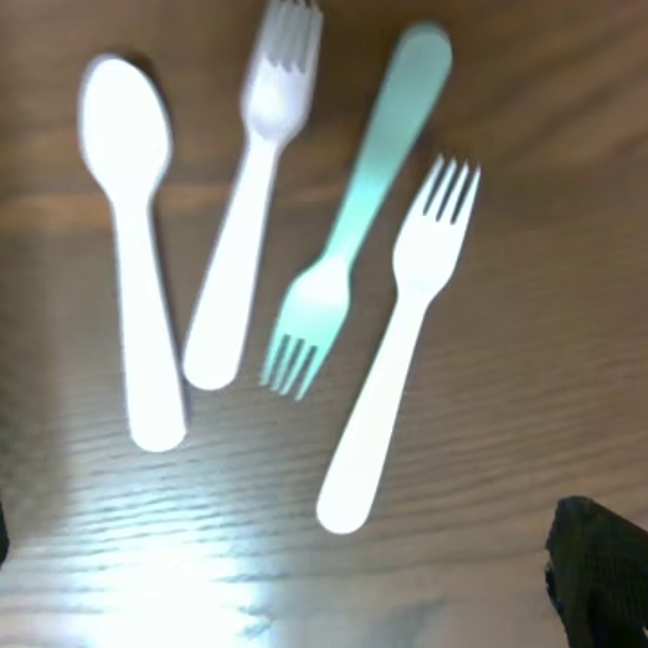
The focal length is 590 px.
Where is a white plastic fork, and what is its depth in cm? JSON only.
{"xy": [427, 251], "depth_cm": 24.5}
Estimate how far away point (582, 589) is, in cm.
8.6
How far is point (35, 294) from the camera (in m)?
0.251
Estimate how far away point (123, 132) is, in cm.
24.0
